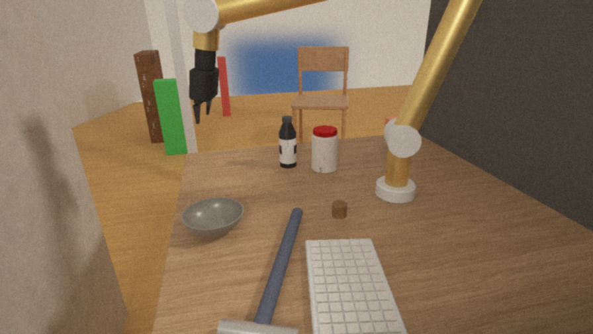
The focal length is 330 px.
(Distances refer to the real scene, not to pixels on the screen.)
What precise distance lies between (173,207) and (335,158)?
1464mm

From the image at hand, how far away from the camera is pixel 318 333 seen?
458 mm

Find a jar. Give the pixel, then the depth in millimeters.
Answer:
[324, 149], 918 millimeters

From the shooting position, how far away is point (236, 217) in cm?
72.6

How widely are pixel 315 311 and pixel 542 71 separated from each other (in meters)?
0.731

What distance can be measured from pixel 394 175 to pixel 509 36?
0.459 metres

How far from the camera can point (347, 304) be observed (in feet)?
1.638

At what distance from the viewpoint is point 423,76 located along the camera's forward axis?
2.283ft

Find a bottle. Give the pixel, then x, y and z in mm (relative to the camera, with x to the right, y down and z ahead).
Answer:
[287, 143], at (-26, -68, 960)

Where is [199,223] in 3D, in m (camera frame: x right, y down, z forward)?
(-0.211, 0.123, 0.723)

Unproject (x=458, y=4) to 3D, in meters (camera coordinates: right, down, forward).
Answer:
(0.310, -0.310, 0.633)

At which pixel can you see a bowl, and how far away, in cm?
(212, 216), 74.7 cm

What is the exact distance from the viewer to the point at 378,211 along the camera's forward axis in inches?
30.27

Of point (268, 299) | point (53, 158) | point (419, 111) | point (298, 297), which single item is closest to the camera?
point (268, 299)

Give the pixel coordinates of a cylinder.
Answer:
[339, 209]

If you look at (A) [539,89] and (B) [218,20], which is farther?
(A) [539,89]

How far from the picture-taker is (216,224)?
2.369ft

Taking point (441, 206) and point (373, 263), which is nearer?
point (373, 263)

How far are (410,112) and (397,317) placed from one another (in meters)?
0.428

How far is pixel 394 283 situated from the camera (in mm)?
559

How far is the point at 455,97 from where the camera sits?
1.045 meters
